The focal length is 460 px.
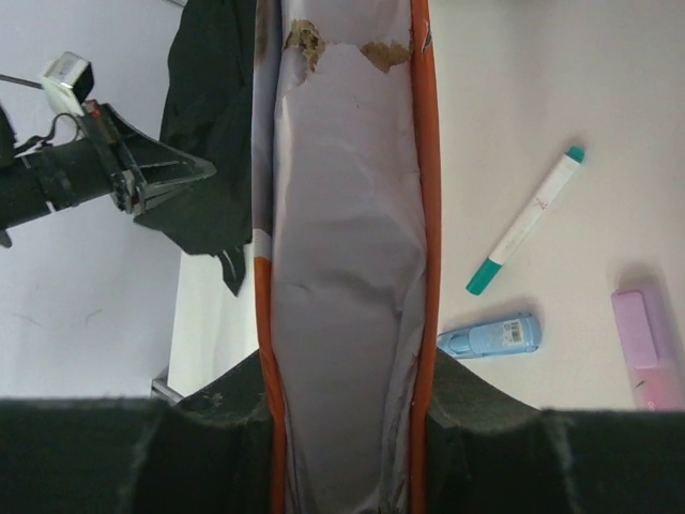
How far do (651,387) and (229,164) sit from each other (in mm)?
448

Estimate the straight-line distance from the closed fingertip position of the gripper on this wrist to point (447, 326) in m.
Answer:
0.23

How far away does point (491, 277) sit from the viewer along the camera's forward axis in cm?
33.4

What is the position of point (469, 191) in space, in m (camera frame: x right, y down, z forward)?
(0.100, -0.052, 0.360)

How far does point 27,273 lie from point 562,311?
0.79m

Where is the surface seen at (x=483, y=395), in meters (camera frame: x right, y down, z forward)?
(0.023, 0.023, 0.076)

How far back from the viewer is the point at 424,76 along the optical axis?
0.08 meters

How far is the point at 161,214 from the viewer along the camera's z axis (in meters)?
0.61

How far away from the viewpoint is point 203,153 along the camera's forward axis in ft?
1.92

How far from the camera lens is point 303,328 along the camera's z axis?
2.91 inches

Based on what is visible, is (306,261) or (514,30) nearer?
(306,261)

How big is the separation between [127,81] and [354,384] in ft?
3.00

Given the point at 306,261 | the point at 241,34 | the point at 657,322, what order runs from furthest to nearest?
the point at 241,34, the point at 657,322, the point at 306,261

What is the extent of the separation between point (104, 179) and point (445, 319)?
1.120ft

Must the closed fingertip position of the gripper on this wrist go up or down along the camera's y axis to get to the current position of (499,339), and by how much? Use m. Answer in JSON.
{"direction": "down", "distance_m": 0.040}

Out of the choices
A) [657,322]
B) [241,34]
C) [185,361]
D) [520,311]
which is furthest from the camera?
[185,361]

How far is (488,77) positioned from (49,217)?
72.1 cm

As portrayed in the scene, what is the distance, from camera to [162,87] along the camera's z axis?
87.0 cm

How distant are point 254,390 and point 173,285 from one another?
0.87 meters

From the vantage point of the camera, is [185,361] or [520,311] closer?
[520,311]

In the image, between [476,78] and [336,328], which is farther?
[476,78]

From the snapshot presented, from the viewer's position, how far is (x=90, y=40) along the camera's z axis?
0.79 meters

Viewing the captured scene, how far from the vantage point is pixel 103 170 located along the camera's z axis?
0.44 meters

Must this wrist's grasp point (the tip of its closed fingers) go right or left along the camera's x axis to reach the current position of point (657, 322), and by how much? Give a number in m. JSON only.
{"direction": "right", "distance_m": 0.169}

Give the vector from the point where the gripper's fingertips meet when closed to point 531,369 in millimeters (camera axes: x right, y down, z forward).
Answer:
(124, 59, 155)

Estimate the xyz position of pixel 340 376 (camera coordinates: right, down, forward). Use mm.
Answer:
(0, 19, 74)

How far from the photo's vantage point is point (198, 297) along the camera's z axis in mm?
755
